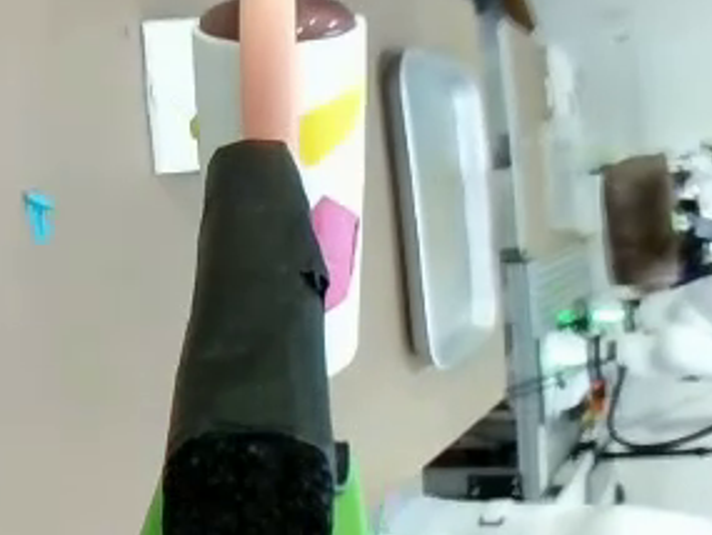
Where along the depth axis is the surface at <390, 96>, counting from the camera?
Answer: 97.4 centimetres
Where along the depth axis is the surface at <543, 488>, counting from the camera?
Answer: 235.3 centimetres
Where along the depth axis is the surface at <176, 23>, counting from the camera?
Answer: 58.6 centimetres
